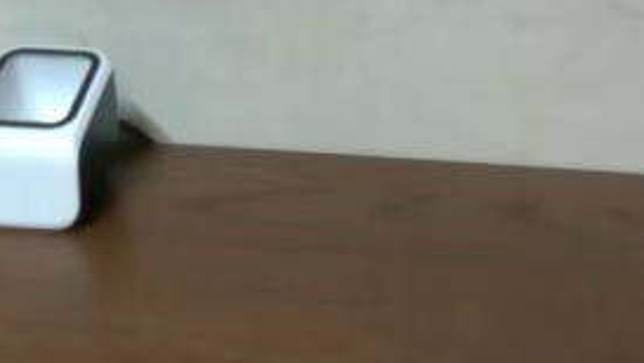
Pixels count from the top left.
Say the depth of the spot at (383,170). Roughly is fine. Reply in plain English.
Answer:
Looks like 58 centimeters.
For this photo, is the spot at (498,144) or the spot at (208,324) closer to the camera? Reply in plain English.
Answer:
The spot at (208,324) sits closer.
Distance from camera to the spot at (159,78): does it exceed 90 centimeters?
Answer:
no
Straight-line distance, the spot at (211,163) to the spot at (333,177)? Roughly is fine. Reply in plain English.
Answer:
Just about 9 centimeters.
